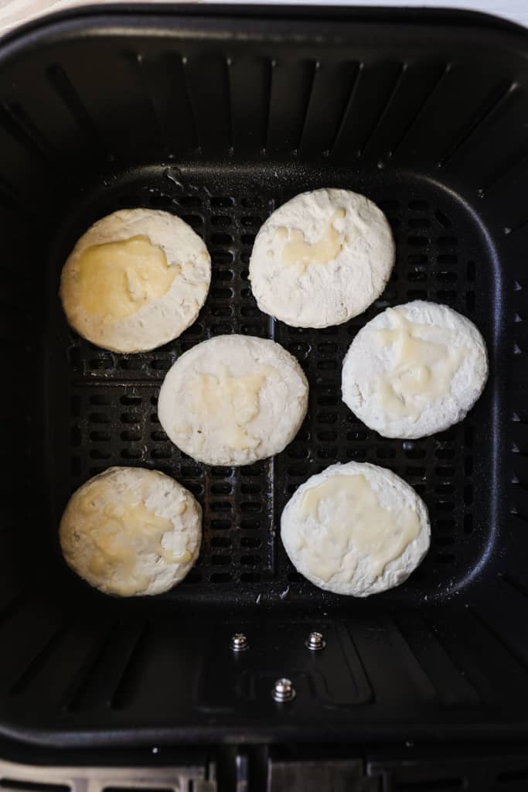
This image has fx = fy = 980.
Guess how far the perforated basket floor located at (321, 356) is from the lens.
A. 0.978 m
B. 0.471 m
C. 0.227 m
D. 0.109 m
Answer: B. 0.471 m
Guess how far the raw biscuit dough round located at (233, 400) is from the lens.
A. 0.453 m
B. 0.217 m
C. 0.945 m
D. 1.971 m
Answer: A. 0.453 m
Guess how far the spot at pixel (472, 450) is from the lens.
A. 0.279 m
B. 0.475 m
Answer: B. 0.475 m
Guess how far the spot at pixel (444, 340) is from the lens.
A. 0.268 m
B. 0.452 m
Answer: B. 0.452 m
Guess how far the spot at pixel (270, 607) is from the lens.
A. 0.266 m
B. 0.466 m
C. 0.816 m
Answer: B. 0.466 m
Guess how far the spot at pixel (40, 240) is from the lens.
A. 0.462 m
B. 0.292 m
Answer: A. 0.462 m
